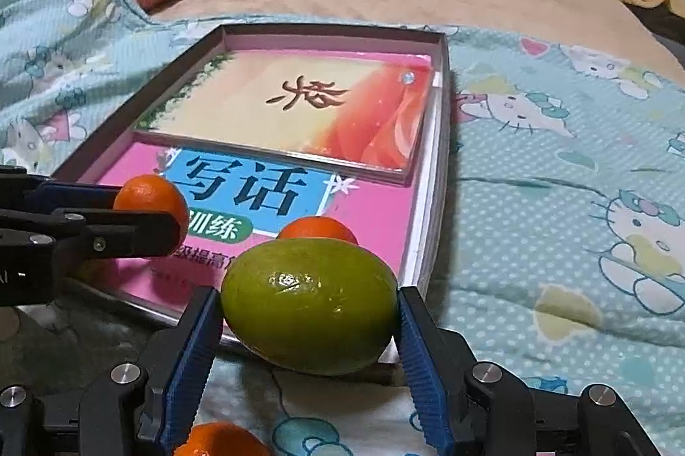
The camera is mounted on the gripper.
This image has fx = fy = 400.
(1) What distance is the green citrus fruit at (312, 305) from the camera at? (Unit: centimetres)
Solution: 10.3 centimetres
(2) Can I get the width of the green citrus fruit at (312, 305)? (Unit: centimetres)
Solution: 5.0 centimetres
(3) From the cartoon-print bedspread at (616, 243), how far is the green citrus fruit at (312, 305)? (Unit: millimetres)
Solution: 179 millimetres
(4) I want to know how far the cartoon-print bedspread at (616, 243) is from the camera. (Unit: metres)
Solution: 0.171 metres
